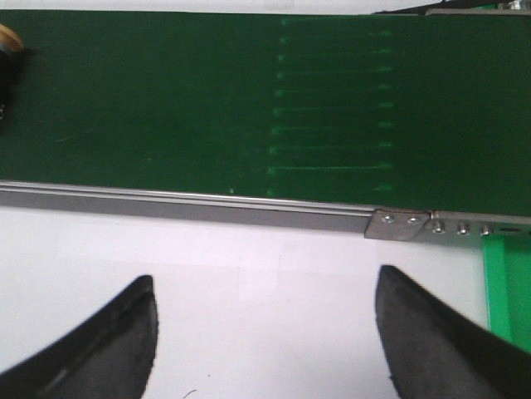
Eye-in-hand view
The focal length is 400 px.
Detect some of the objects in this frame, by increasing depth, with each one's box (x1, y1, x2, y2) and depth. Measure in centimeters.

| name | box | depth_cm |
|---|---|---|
| green rectangular board | [0, 11, 531, 215] | 27.6 |
| green plastic strip | [483, 236, 531, 352] | 30.2 |

